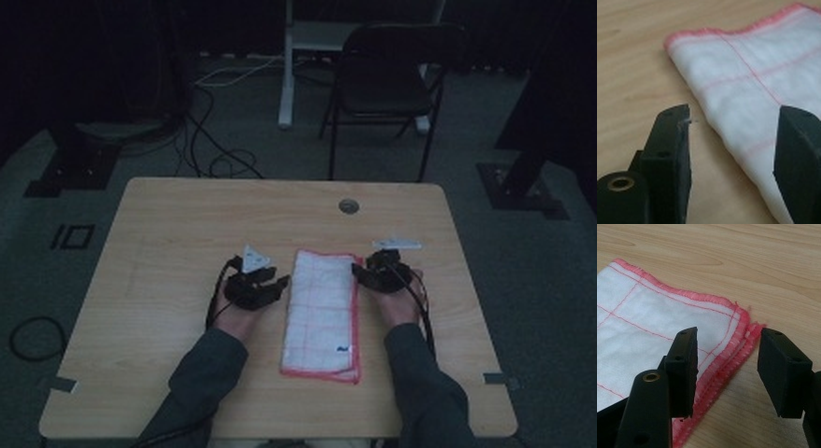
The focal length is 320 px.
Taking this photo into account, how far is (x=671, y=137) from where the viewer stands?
8.4 cm

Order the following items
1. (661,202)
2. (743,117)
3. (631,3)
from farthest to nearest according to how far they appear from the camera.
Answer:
(631,3)
(743,117)
(661,202)

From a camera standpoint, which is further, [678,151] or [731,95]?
[731,95]

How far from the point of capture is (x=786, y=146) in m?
0.093

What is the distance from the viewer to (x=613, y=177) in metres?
0.073

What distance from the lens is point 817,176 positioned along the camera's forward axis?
7.4cm

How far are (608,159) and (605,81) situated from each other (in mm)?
53

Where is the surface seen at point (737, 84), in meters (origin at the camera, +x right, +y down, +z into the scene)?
(0.016, -0.015, 0.183)

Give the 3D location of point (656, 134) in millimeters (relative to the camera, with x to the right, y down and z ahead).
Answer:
(-14, 6, 86)

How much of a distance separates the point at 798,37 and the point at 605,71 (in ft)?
0.434

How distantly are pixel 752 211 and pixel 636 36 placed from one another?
5.39 inches

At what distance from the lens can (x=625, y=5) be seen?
23.6 centimetres

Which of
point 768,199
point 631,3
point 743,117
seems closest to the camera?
point 768,199

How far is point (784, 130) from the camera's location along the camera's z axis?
0.310 ft

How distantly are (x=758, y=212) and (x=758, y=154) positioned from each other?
0.090ft

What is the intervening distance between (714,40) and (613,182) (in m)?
0.147

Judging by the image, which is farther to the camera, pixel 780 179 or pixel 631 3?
pixel 631 3

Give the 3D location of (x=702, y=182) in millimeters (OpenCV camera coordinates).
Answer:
(-3, 34, 154)

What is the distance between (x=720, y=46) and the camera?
200 millimetres

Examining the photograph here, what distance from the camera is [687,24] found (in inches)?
9.05

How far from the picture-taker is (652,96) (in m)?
0.184

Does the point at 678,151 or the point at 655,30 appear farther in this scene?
the point at 655,30
